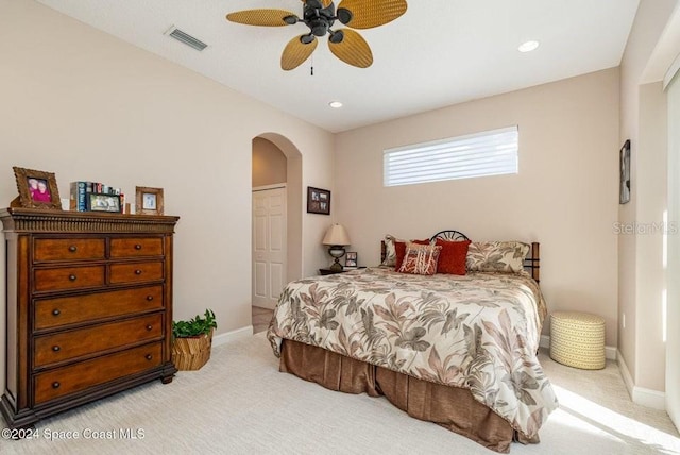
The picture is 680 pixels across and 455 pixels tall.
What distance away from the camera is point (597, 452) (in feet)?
5.60

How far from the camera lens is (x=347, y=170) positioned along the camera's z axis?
16.3 ft

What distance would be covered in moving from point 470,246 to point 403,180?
54.4 inches

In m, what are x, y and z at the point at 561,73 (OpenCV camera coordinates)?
(2.21, -1.53, 3.20)

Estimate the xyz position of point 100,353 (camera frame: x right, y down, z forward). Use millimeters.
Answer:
(-1615, 849, 2156)

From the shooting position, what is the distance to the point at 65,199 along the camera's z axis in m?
2.31

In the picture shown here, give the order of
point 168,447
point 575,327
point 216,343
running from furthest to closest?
point 216,343
point 575,327
point 168,447

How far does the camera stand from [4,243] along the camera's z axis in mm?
2104

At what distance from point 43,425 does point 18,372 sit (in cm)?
39

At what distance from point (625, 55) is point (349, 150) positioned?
10.5 ft

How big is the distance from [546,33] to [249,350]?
3.87 m

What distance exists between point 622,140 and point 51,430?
4833 millimetres

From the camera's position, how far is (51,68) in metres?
2.32

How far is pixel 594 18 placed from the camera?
7.81ft

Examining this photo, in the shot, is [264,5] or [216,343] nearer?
[264,5]

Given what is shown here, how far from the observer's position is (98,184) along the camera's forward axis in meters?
2.30

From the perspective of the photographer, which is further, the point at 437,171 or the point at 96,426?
the point at 437,171

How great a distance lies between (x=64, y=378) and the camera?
2002mm

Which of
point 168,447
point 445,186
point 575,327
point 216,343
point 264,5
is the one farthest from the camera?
point 445,186

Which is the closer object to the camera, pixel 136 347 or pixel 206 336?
pixel 136 347

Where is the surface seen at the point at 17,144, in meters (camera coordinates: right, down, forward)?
(-2.19, -0.57, 2.17)

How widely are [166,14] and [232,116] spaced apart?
1.25 meters

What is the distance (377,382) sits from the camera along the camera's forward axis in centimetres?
229
